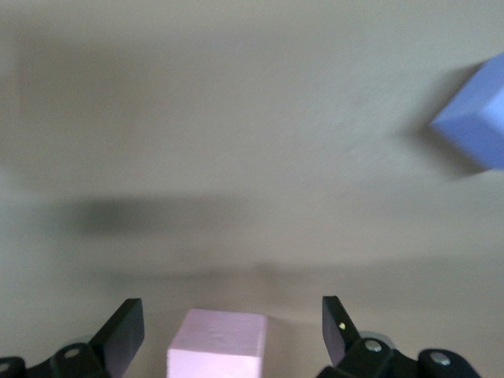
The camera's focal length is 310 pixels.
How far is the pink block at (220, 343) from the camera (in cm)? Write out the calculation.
Actual size: about 6.5 cm
Opposite edges: (171, 343), (264, 343)
Apparent size = 264 - 171 = 93 px
Depth = focal length * actual size / apparent size = 310 * 6.5 / 93 = 21.7 cm
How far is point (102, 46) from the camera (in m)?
0.247
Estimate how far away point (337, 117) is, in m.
0.241
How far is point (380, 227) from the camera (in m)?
0.246
